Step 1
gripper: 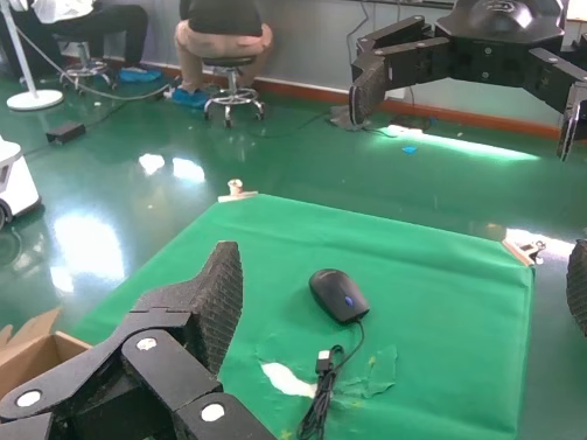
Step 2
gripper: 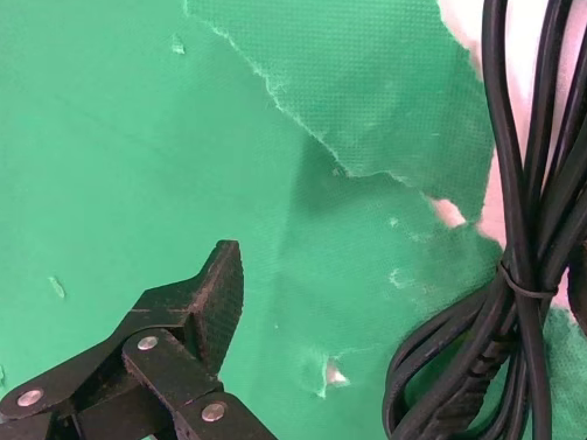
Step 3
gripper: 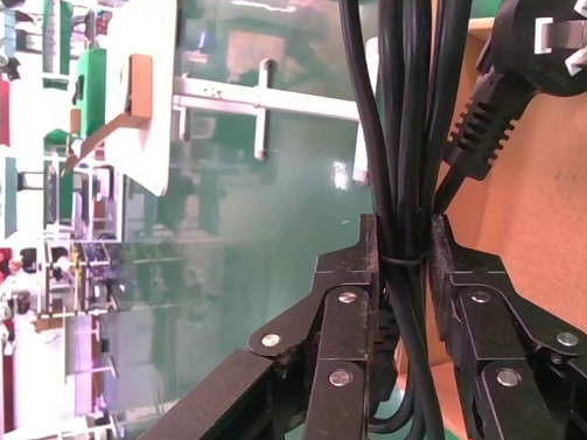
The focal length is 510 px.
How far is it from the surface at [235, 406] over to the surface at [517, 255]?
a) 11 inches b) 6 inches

a

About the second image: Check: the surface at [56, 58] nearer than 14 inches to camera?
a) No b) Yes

b

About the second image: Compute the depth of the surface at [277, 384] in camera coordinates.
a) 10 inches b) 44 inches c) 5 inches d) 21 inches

a

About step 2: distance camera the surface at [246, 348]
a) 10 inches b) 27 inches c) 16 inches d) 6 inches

a

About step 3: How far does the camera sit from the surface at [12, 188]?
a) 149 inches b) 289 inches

a

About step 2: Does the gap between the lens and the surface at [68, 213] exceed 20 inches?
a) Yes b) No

b

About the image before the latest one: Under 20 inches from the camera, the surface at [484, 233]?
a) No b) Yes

b

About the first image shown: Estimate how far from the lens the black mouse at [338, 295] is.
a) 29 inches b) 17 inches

a

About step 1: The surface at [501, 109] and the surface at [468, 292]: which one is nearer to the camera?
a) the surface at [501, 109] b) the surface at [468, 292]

b

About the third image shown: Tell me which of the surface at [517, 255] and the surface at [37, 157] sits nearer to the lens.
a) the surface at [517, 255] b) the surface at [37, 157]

a

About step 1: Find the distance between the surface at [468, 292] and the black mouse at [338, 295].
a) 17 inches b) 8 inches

b

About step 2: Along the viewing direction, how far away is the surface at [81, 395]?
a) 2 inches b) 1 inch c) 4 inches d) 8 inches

c

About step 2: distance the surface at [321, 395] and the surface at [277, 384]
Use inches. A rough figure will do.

1 inch

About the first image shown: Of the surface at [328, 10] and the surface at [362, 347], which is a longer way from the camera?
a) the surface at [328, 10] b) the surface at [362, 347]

a

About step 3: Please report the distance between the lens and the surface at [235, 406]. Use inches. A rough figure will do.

4 inches

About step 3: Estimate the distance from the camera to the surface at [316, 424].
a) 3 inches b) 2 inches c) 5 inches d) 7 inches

a

